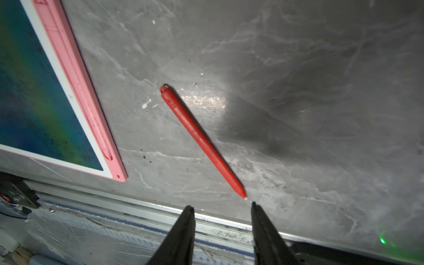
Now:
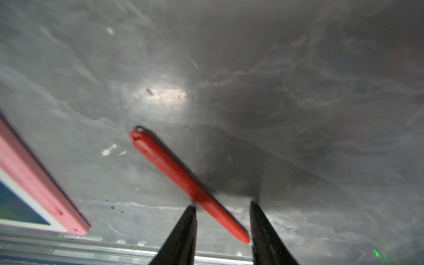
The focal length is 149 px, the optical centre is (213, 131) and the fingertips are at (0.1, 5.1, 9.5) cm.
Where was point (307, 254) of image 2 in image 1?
[300, 219]
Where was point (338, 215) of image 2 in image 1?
[317, 170]
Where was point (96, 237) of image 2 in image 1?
[130, 189]
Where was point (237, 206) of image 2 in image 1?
[233, 157]
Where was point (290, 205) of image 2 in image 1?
[273, 156]
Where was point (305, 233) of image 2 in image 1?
[293, 191]
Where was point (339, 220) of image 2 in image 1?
[320, 175]
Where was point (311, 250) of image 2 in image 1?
[302, 213]
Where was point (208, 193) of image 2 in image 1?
[210, 142]
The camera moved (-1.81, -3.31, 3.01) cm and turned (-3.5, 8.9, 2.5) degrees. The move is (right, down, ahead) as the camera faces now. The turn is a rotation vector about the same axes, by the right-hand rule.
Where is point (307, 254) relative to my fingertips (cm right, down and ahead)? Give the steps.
Same point in image 1: (300, 219)
Lens distortion: small
Corrected for the turn = (300, 219) rotated by (3.5, -8.9, -2.5) degrees = (272, 198)
Shift in y = 198 - 254 = -56 px
Pixels from centre = 198 - 131 = 67 px
Depth = (focal length * move down - pixels from centre * move ahead) / shift = (149 * (-3.31) - 67 * 3.01) / (-56) = (-493.19 - 201.67) / (-56) = -694.86 / (-56) = 12.4 cm
Right of the camera: about 7.8 cm
Down from the camera: about 9.6 cm
From the fingertips = (right, down, depth) - fingertips = (7.8, 9.6, 12.4) - (0.1, 5.1, 9.5) = (7.7, 4.5, 2.9) cm
Is that point where the fingertips would close? no
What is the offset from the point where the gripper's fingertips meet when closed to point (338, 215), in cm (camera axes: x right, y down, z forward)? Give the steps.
Same point in image 1: (317, 170)
Lens distortion: small
Corrected for the turn = (317, 170) rotated by (3.5, -8.9, -2.5) degrees = (286, 154)
Shift in y = 154 - 215 = -61 px
Pixels from centre = 154 - 131 = 23 px
Depth = (focal length * move down - pixels from centre * move ahead) / shift = (149 * (-3.31) - 23 * 3.01) / (-61) = (-493.19 - 69.23) / (-61) = -562.42 / (-61) = 9.2 cm
Right of the camera: about 7.7 cm
Down from the camera: about 4.9 cm
From the fingertips = (right, down, depth) - fingertips = (7.7, 4.9, 9.2) - (0.1, 5.1, 9.5) = (7.6, -0.2, -0.3) cm
Is that point where the fingertips would close? no
